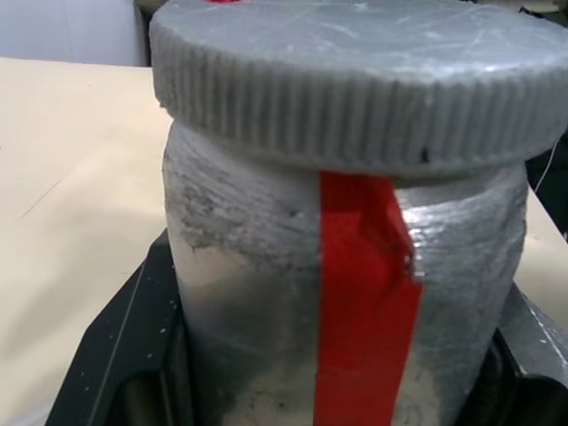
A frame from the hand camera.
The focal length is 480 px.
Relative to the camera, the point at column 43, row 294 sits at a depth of 0.286 m.
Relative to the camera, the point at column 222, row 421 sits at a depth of 0.066 m.
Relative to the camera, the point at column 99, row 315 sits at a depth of 0.065 m.
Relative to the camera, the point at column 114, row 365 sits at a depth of 0.058 m.
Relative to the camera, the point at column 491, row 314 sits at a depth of 0.060 m.
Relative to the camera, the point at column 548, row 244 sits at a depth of 0.360 m.
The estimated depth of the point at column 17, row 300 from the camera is 0.280 m.
